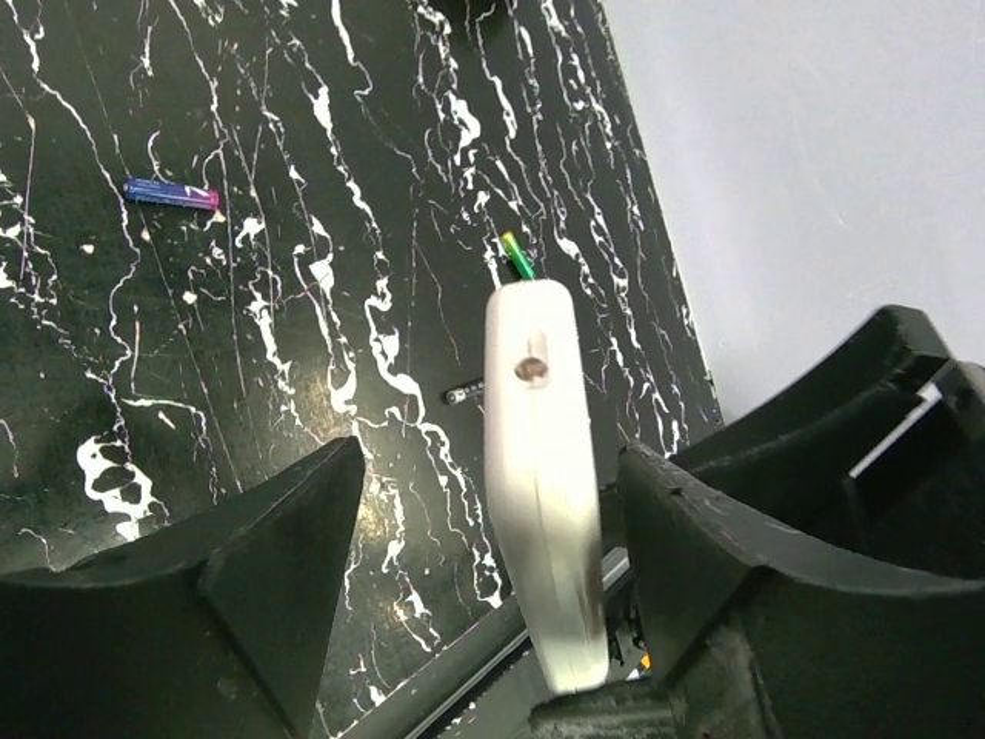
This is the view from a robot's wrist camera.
### left or right of the jaws: the green battery
Right.

### Depth of the green battery from the viewer? Roughly is fine.
Somewhere near 475 millimetres.

